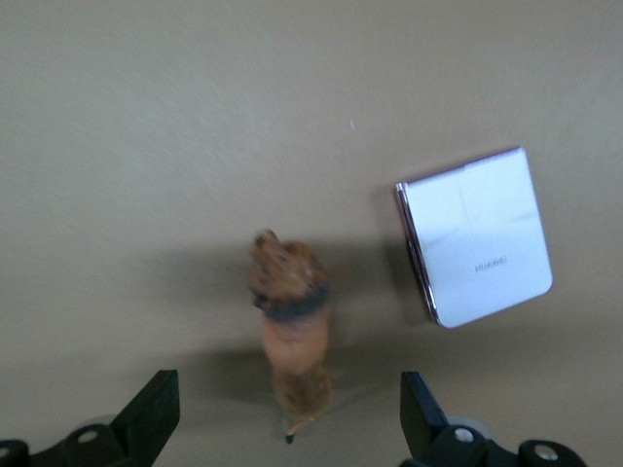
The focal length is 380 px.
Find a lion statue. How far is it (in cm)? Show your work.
Pixel: (290, 330)
Endpoints: (263, 337), (329, 322)
Size in pixels = √((329 − 263)² + (337 − 322)²) = 68 px
True size ≈ 3.2 cm
Distance from the camera = focal length × true size ÷ size in pixels = 380 × 3.2 ÷ 68 = 17.9 cm
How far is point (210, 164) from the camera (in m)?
0.20
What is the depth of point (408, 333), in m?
0.23
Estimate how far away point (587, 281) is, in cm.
23.6
